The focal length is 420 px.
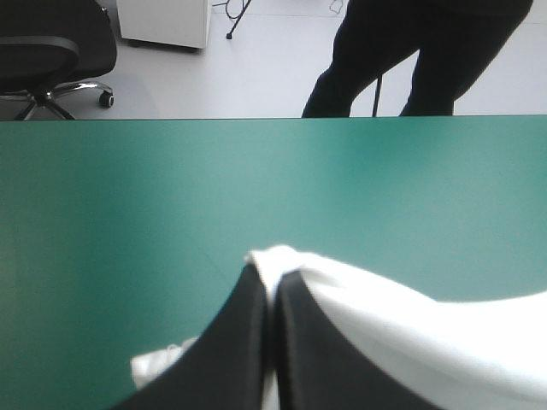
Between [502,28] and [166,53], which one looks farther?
[166,53]

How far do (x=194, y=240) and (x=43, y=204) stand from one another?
0.197 meters

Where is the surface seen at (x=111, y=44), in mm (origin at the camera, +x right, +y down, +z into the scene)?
(-505, -444, 1356)

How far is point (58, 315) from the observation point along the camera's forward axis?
46.0 cm

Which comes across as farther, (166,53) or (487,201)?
(166,53)

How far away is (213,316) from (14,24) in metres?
1.225

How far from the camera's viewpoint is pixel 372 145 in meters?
0.696

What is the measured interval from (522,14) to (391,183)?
2.148 ft

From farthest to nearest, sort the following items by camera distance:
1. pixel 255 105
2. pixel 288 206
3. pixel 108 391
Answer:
pixel 255 105, pixel 288 206, pixel 108 391

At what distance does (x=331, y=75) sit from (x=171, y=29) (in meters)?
0.983

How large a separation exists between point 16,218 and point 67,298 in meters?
0.132

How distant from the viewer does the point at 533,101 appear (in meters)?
2.115

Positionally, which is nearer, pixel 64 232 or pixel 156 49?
pixel 64 232

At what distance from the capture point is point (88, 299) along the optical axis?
1.559ft

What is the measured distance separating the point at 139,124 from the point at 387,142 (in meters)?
0.400

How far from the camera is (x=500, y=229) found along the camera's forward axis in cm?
62.5

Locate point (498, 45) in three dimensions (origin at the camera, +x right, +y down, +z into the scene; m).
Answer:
(0.570, -0.347, 1.068)

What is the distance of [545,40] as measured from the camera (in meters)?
2.498

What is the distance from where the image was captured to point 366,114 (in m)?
1.888

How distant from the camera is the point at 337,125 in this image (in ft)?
2.340

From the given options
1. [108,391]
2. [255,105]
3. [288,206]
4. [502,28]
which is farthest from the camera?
[255,105]

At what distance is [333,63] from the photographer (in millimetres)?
1262

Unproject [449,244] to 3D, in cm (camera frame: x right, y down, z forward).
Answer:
(25.1, 8.5, 59.5)
